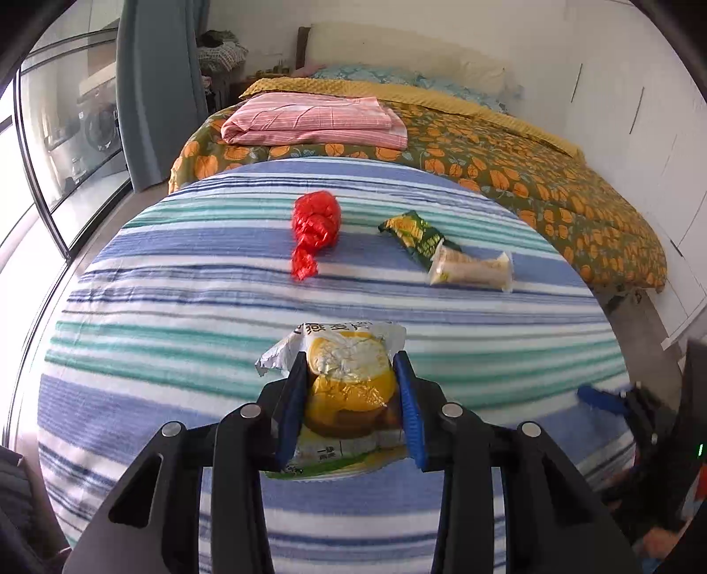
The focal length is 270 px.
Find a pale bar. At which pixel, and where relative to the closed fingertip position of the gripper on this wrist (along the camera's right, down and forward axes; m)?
(471, 270), offset (0.111, -0.058, 0.107)

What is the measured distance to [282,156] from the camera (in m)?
0.419

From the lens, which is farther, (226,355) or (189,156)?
(189,156)

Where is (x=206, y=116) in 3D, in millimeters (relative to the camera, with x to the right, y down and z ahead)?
(-1006, -1225, 1347)

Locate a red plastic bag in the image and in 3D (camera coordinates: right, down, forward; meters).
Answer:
(315, 225), at (-0.034, -0.062, 0.236)

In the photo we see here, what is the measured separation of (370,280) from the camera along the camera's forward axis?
0.240 m

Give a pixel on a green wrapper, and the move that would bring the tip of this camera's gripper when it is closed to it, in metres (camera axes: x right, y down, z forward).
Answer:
(413, 234), offset (0.063, -0.098, 0.141)

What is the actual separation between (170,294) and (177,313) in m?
0.025

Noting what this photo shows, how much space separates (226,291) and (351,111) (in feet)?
1.328

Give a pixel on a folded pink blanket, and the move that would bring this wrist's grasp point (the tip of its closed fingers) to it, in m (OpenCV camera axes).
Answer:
(309, 122), offset (-0.078, -0.345, 0.279)

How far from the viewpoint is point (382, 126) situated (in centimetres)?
42.6

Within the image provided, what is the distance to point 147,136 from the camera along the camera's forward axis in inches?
38.38

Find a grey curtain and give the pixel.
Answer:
(159, 88)

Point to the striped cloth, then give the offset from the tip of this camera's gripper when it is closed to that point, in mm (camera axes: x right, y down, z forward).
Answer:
(177, 309), offset (-149, -22, 64)

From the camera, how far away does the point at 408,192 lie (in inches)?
14.35

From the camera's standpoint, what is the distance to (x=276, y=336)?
19.2 cm

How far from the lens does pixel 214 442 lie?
0.214 feet

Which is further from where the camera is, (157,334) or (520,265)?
(520,265)

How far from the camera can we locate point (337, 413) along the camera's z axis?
0.092 metres

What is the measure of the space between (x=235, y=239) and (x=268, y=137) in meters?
0.283

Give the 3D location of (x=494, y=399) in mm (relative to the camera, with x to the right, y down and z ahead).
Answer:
(107, 79, 175)

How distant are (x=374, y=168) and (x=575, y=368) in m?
0.401

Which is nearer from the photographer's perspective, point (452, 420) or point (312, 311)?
point (452, 420)
